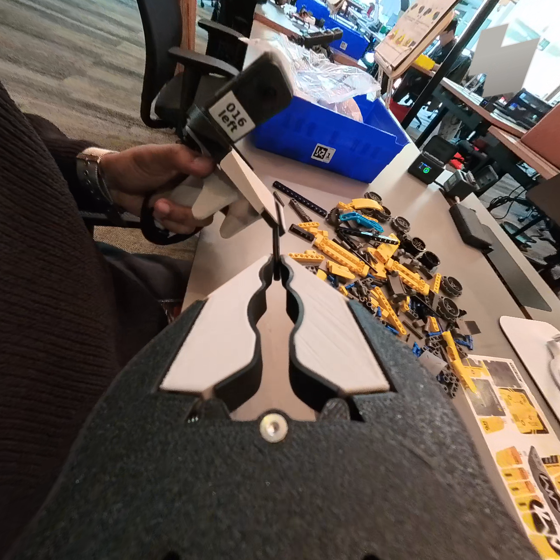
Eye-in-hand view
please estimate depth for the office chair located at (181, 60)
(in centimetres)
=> about 78.0cm
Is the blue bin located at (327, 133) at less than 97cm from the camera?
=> yes
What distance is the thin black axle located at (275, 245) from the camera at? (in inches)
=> about 6.0in
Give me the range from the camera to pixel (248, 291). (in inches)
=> about 4.0in
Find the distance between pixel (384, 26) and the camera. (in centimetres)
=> about 397.6cm
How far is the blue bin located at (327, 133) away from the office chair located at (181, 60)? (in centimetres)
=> about 71.4cm
